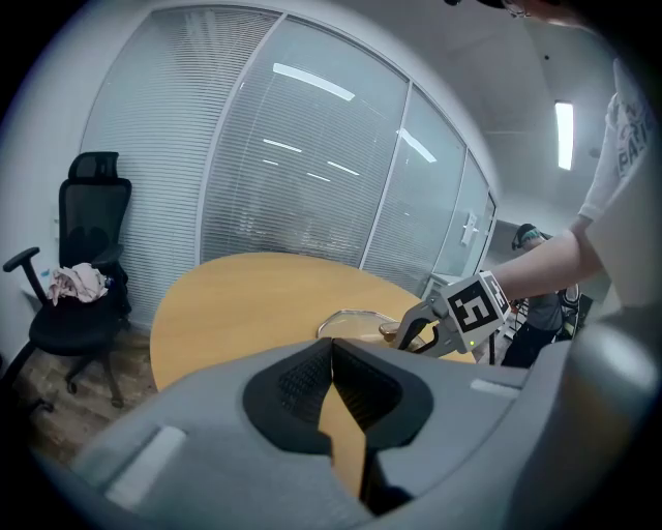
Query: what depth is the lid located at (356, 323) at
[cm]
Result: Roughly 41.3 centimeters from the viewpoint.
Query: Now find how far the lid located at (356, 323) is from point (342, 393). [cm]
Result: Around 33.6 centimeters.
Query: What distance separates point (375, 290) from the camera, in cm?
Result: 70.0 centimeters.
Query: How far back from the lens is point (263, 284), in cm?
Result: 48.1 centimeters from the camera.
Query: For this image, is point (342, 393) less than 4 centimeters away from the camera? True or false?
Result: false
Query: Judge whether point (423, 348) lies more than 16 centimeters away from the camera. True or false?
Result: true
